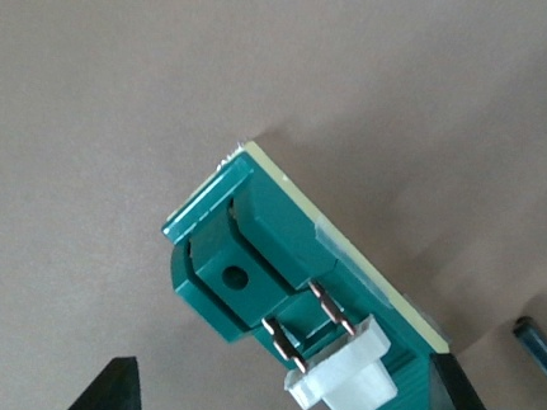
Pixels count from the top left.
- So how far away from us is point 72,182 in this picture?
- 21.4 centimetres
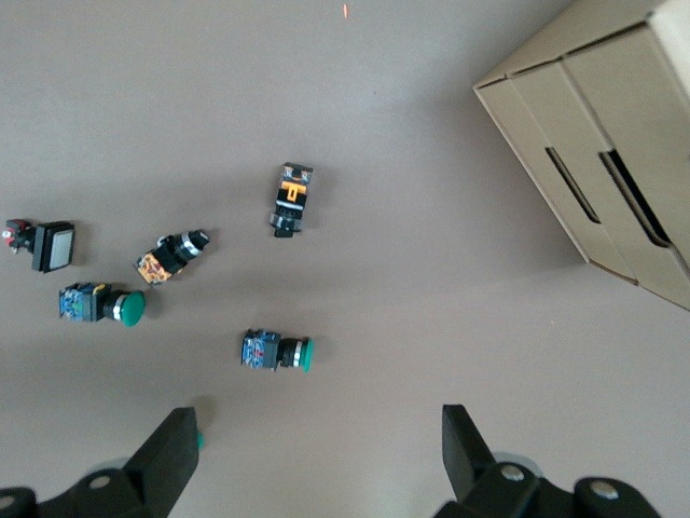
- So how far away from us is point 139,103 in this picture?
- 41.7 centimetres
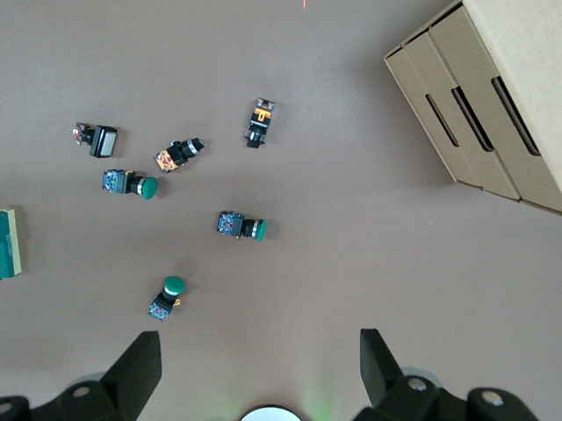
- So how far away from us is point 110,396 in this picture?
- 10.9 centimetres
